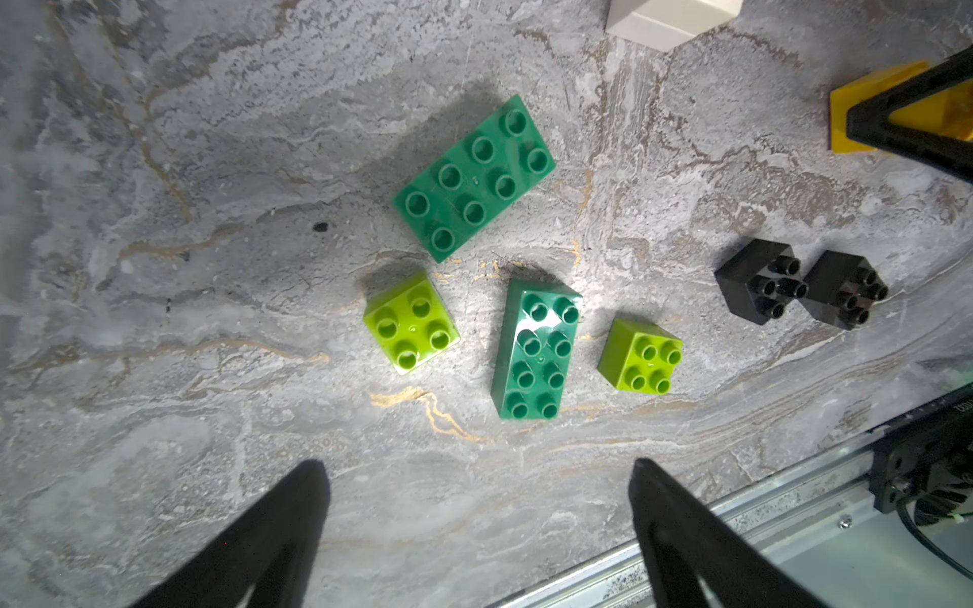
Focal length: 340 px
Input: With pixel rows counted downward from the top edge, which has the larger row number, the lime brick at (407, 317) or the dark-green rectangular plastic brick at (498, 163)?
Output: the lime brick
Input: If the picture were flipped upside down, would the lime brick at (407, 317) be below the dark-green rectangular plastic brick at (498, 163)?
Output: no
